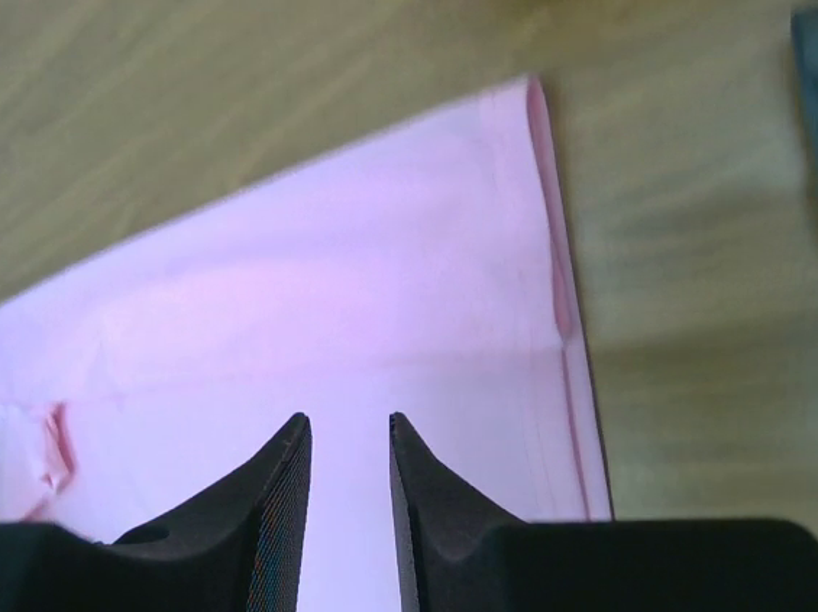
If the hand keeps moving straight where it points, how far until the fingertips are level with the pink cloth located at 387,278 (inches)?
3.6

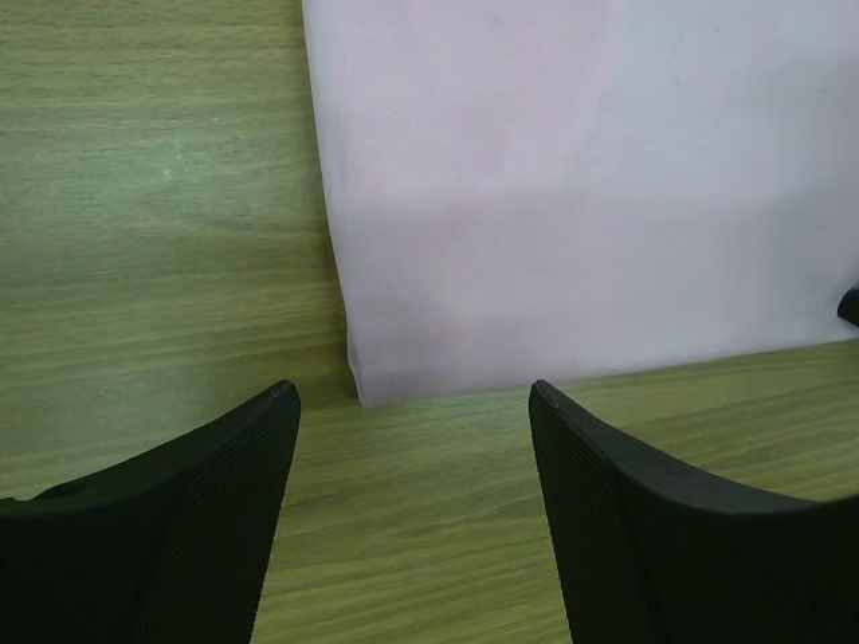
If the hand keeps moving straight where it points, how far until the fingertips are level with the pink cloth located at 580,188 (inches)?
3.6

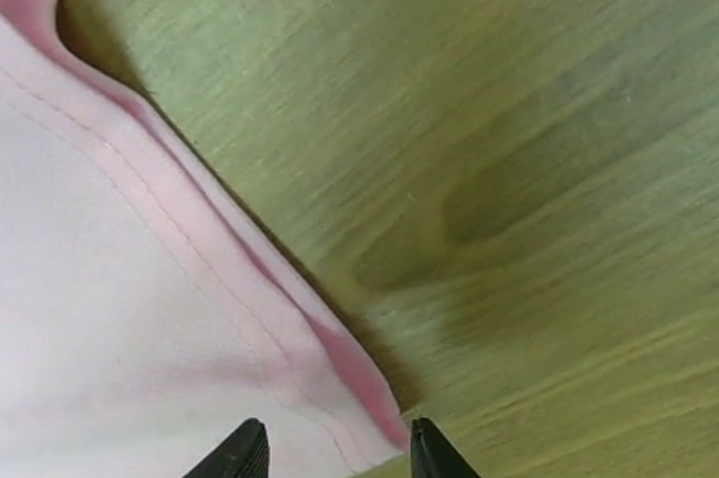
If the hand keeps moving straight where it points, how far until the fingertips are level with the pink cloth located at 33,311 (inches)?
1.6

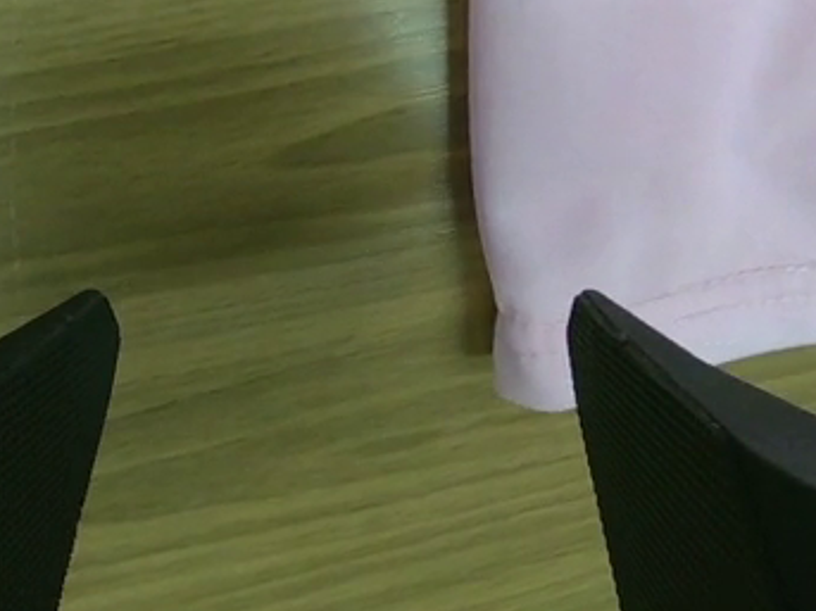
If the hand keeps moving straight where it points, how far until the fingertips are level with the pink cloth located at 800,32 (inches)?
2.2

